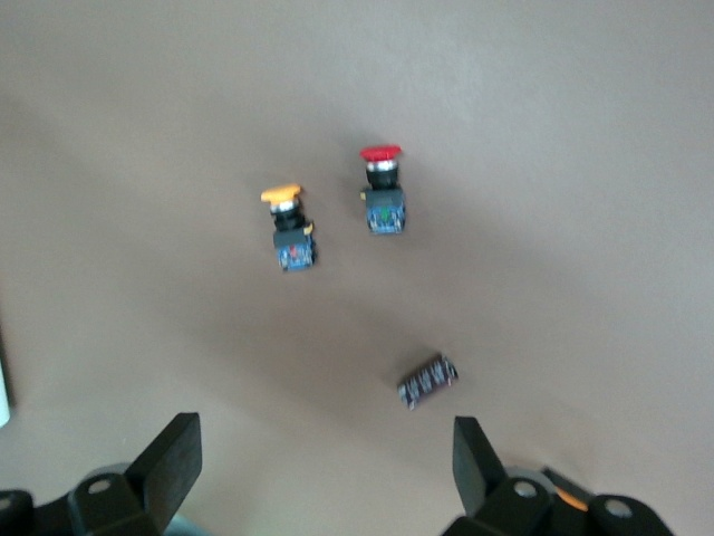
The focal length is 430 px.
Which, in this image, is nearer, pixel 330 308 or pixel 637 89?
pixel 637 89

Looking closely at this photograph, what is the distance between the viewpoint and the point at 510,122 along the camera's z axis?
386 mm

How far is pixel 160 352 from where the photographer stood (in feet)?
1.70

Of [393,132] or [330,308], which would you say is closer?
[393,132]

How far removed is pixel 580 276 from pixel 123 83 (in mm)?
489

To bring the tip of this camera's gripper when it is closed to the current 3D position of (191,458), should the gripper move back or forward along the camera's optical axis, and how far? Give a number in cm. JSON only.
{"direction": "back", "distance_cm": 2.0}

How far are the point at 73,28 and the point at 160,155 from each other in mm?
140

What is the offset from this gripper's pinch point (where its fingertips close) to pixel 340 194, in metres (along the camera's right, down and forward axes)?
(-0.008, -0.134, 0.264)

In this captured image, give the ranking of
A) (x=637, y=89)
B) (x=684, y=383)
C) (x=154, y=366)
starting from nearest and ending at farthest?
(x=637, y=89)
(x=684, y=383)
(x=154, y=366)

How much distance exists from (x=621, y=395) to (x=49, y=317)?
0.67 m

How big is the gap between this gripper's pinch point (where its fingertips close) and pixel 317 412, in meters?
0.37

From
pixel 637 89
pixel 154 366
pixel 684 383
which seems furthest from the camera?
pixel 154 366

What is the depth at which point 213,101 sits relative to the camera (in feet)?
1.37

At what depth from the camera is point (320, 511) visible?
561 millimetres

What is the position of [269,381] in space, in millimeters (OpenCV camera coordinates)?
(-106, 131, 508)

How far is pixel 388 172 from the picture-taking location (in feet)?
1.28

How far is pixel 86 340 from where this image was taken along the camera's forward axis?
1.732ft

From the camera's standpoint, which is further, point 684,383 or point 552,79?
point 684,383

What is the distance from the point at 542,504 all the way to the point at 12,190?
591 mm

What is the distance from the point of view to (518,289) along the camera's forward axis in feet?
1.42

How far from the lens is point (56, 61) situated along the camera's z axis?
1.403 ft

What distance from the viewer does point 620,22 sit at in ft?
1.15

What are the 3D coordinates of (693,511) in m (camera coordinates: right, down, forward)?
(0.374, 0.271, 0.481)

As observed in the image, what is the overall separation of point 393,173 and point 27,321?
1.605ft

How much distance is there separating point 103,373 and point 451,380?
0.43m

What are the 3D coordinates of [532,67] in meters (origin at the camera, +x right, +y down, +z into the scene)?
(0.149, -0.174, 0.370)

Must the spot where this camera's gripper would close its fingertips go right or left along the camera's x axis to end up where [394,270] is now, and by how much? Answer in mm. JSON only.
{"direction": "right", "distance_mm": 46}
